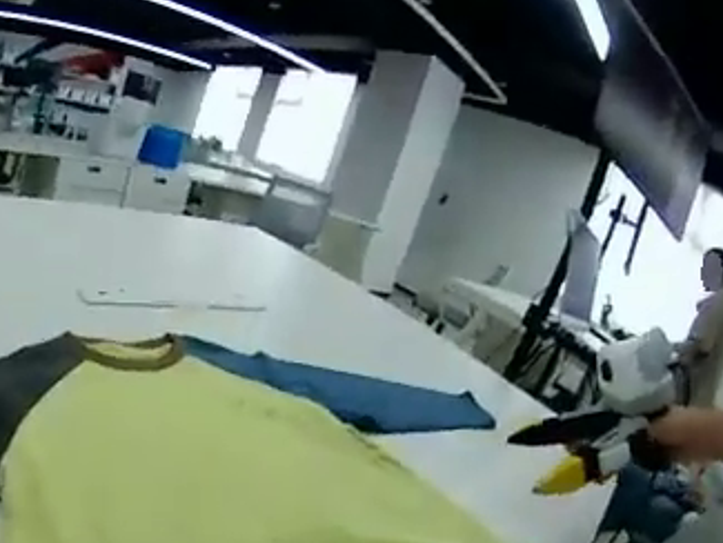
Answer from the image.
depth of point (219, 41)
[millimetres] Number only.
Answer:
6200
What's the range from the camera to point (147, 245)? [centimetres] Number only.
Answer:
82.8
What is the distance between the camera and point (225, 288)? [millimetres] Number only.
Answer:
752
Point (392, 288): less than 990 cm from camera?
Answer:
yes
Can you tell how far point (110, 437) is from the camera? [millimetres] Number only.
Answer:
294
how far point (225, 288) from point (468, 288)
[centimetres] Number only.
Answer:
205.6
